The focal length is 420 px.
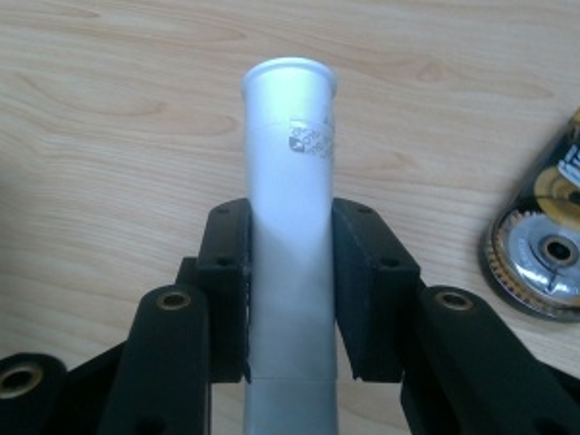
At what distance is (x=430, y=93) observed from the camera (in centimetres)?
22.1

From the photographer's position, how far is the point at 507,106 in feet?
0.709

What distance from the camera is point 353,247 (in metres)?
0.087

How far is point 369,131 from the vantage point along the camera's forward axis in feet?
0.689

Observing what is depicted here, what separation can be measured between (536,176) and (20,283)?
0.226 metres

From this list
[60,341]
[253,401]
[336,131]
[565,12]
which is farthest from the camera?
[565,12]

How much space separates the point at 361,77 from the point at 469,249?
0.104 metres

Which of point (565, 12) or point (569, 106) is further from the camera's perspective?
point (565, 12)

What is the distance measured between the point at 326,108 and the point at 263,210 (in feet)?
0.117

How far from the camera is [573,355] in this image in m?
0.163

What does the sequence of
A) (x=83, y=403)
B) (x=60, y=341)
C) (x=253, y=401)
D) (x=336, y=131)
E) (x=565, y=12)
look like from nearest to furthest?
(x=83, y=403) → (x=253, y=401) → (x=60, y=341) → (x=336, y=131) → (x=565, y=12)

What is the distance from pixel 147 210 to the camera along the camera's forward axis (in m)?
0.190

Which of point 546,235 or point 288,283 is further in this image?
point 546,235

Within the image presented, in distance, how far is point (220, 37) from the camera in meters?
0.242

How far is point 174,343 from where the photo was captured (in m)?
0.060

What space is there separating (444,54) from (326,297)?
0.188 metres

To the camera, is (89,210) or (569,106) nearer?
(89,210)

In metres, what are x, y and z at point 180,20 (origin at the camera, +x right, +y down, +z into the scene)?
(-0.067, -0.121, 0.249)

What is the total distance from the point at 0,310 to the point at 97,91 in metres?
0.126

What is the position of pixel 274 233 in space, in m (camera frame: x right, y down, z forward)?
(-0.004, 0.004, 0.098)

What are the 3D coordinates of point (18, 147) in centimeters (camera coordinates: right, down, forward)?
(-14.3, -3.7, 20.7)

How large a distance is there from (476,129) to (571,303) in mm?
89

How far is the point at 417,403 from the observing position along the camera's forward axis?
0.071 m
